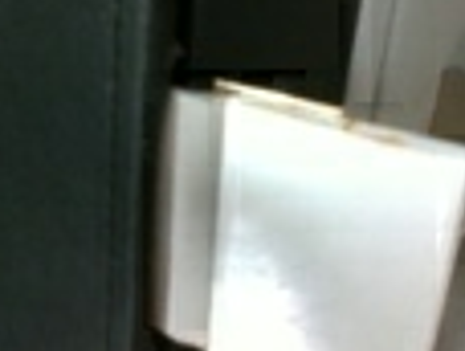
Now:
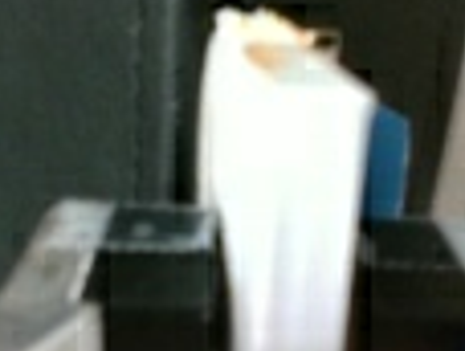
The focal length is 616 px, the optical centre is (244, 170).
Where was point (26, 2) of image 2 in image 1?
[1, 50]
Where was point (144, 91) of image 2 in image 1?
[116, 131]
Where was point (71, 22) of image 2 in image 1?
[48, 73]
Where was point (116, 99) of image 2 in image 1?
[91, 135]
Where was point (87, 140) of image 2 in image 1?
[63, 163]
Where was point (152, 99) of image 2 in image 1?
[123, 138]
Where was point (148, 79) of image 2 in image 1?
[120, 123]
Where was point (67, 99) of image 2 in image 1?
[43, 131]
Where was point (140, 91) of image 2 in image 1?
[113, 131]
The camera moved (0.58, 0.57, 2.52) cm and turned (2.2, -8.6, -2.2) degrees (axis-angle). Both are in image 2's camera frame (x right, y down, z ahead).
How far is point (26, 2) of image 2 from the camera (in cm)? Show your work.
Match in image 1: (1, 50)
Lens distortion: small
Without the rotation = (1, 50) rotated by (-2.2, 8.6, 2.2) degrees = (108, 72)
Parallax in x = 108 - 26 = 82 px
Pixels from centre = 108 - 244 = -136 px
Depth = (focal length * move right - pixels from centre * move ahead) / parallax = (616 * 0.58 - (-136) * 2.52) / 82 = (357.28 - (-342.72)) / 82 = 700 / 82 = 8.5 cm
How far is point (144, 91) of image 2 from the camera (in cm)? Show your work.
Match in image 1: (116, 131)
Lens distortion: small
Without the rotation = (116, 131) rotated by (-2.2, 8.6, 2.2) degrees = (211, 152)
Parallax in x = 211 - 144 = 67 px
Pixels from centre = 211 - 244 = -33 px
Depth = (focal length * move right - pixels from centre * move ahead) / parallax = (616 * 0.58 - (-33) * 2.52) / 67 = (357.28 - (-83.16)) / 67 = 440.44 / 67 = 6.6 cm
